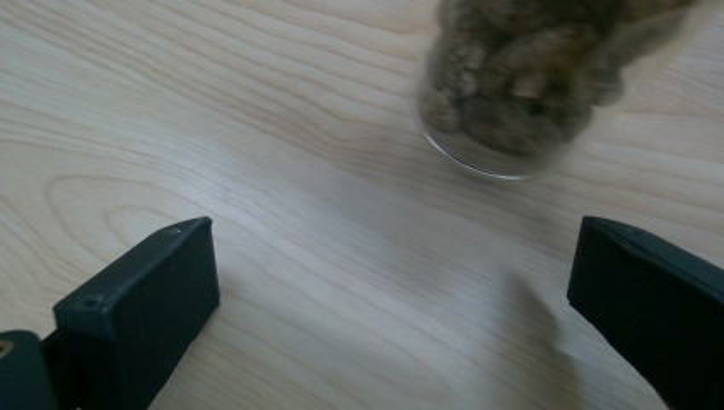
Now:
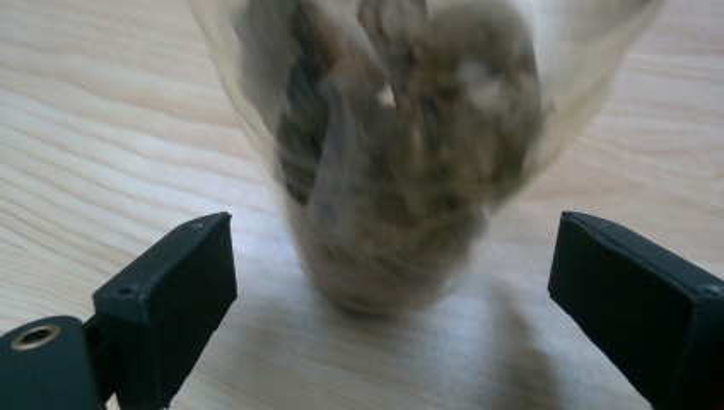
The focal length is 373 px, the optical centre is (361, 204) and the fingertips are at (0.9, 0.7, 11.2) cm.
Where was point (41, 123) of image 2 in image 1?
out of view
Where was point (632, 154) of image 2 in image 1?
[713, 89]
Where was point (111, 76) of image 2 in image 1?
out of view
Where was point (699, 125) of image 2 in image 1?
out of view
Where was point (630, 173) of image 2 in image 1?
[712, 103]
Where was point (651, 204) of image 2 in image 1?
out of view
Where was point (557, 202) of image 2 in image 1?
[648, 117]
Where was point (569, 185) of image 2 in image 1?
[658, 105]
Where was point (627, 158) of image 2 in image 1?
[709, 91]
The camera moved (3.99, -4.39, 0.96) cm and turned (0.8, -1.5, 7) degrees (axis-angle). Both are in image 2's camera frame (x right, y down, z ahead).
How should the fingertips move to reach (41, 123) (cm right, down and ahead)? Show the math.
Same point in image 1: out of view, so can't triangulate
Estimated depth ≈ 15.0 cm
Right of the camera = (x - centre x) × depth / focal length = (41 - 361) × 15.0 / 373 = -12.9 cm
Down from the camera = (y - centre y) × depth / focal length = (123 - 204) × 15.0 / 373 = -3.3 cm
Offset = (right, down, depth) - fingertips = (-12.9, -3.3, 15.0) - (0.9, 0.7, 11.2) = (-13.8, -4.0, 3.8) cm
Would the fingertips close on that exact spot? no
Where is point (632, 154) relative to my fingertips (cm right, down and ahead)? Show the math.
Same point in image 1: (713, 89)
Lens distortion: small
Without the rotation = (713, 89) rotated by (-0.8, 1.5, -7) degrees = (713, 48)
Parallax in y = 48 - 154 = -106 px
Pixels from centre = 48 - 204 = -156 px
Depth = (focal length × move down - pixels from centre × move ahead) / parallax = (373 × (-4.39) - (-156) × 0.96) / (-106) = (-1637.47 - (-149.76)) / (-106) = -1487.71 / (-106) = 14.0 cm
Right of the camera ≈ 10.3 cm
Down from the camera ≈ -1.9 cm
Offset = (right, down, depth) - fingertips = (10.3, -1.9, 14.0) - (0.9, 0.7, 11.2) = (9.4, -2.6, 2.8) cm
Would the fingertips close on that exact spot? no
